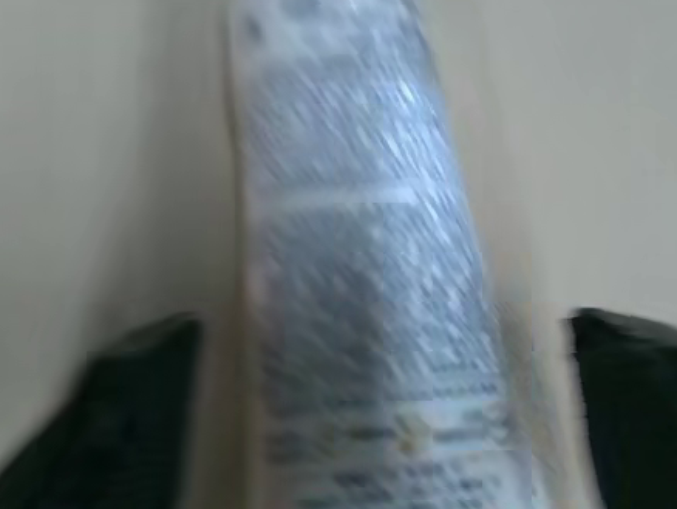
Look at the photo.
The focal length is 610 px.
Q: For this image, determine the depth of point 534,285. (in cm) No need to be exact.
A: about 13 centimeters
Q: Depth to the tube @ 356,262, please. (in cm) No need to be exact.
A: about 11 centimeters
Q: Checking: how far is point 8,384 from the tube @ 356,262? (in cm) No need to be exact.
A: about 7 centimeters
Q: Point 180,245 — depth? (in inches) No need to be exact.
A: about 5 inches
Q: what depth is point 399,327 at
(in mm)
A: about 105 millimeters
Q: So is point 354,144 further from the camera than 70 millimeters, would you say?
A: yes
